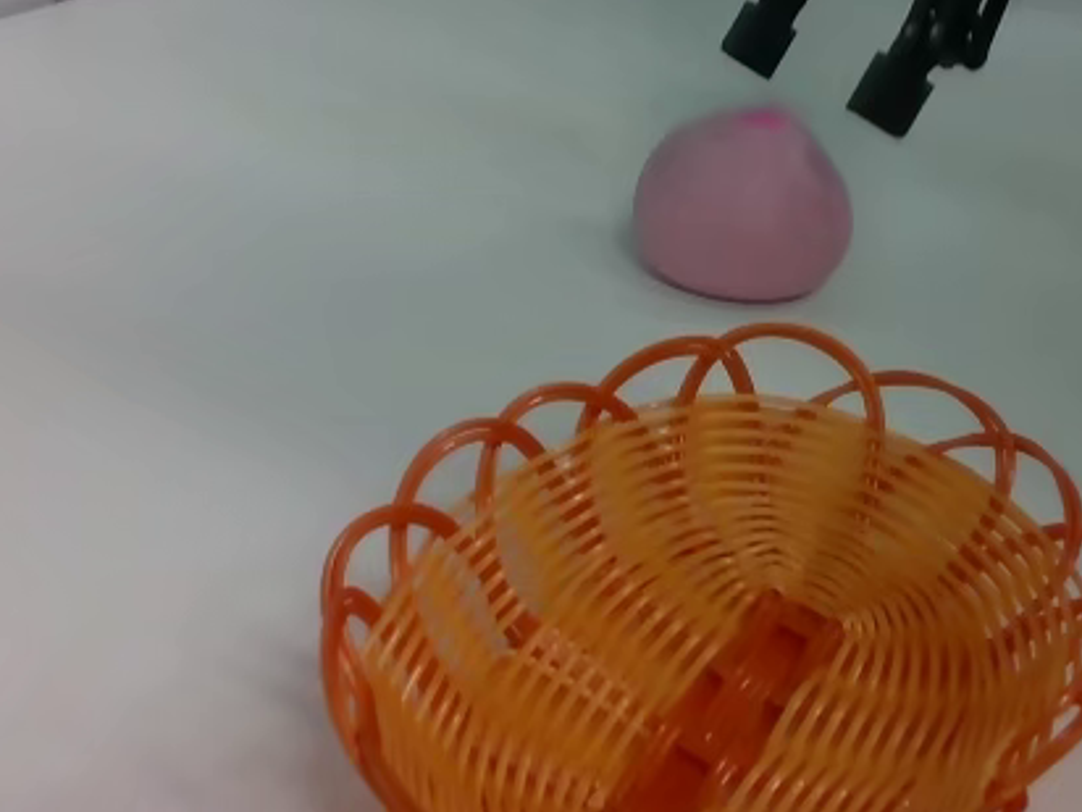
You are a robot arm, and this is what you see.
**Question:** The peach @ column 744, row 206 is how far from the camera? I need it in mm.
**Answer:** Roughly 428 millimetres.

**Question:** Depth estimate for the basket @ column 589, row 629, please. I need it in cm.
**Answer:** I'd estimate 29 centimetres.

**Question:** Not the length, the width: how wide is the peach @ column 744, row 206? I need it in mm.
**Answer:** Close to 60 millimetres.

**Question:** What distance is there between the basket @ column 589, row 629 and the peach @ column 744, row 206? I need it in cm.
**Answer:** That's roughly 16 centimetres.

